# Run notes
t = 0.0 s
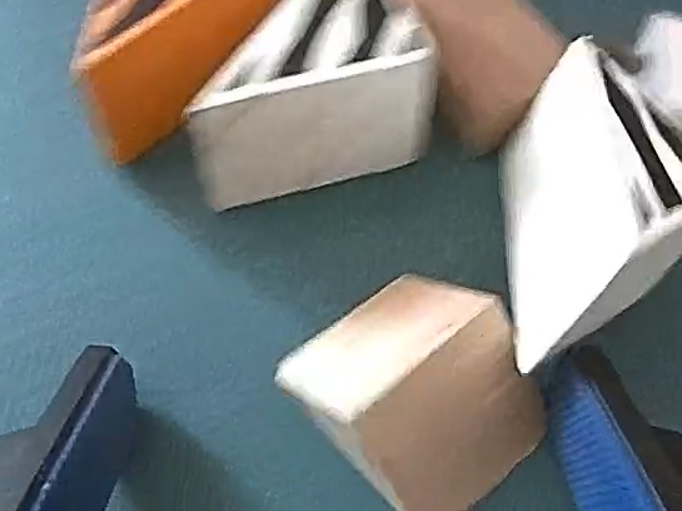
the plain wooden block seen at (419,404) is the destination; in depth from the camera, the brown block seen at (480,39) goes closer
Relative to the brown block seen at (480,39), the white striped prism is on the left in the image.
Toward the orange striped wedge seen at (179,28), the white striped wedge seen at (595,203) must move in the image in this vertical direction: up.
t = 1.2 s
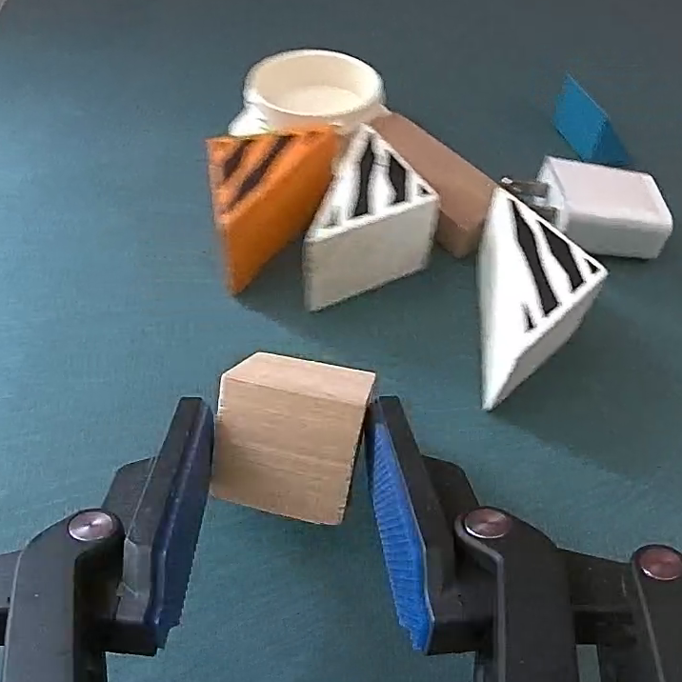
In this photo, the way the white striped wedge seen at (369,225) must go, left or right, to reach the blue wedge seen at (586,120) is right.
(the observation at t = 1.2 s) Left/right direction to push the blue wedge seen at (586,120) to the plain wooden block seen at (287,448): left.
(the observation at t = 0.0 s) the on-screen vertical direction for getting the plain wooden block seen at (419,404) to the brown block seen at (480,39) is up
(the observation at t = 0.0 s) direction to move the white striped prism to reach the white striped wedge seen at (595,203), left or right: right
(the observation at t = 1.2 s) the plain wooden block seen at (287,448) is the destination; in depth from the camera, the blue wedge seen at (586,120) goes closer
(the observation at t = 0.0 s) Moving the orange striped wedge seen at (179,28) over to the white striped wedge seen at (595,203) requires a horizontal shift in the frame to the right.
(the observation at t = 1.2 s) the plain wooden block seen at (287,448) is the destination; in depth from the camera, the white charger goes closer
